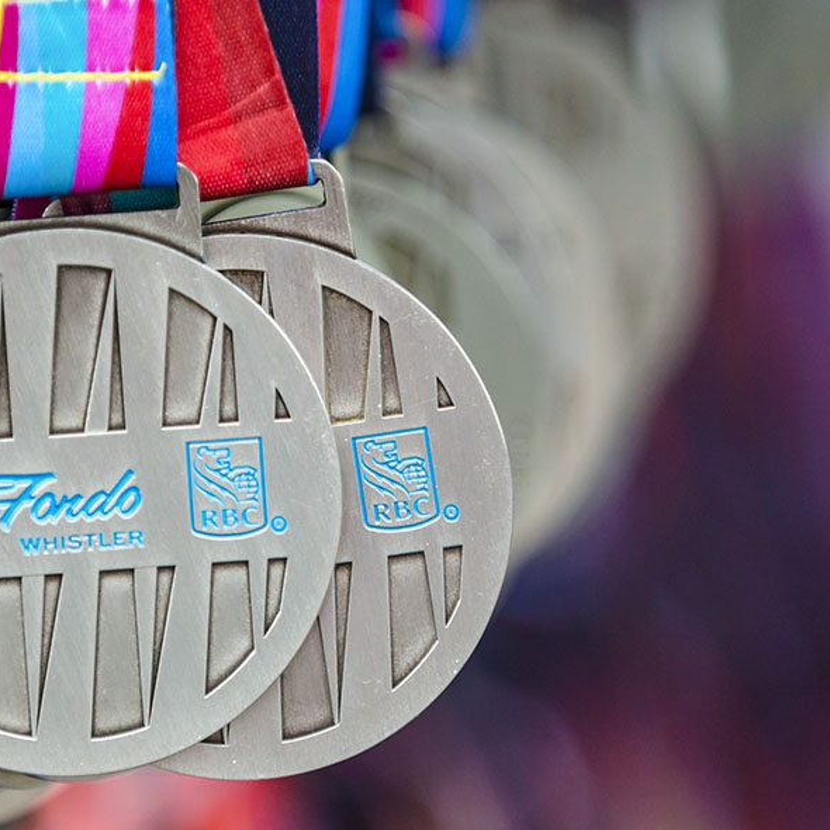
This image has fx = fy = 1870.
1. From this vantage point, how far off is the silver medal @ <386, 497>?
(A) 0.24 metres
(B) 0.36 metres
(A)
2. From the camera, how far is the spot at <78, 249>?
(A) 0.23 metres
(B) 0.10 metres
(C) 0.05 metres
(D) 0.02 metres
(A)
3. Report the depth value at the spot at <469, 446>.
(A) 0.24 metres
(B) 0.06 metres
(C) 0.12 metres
(A)
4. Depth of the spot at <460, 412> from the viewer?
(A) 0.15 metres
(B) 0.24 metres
(B)
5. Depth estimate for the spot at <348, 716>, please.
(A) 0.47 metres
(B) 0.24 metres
(B)
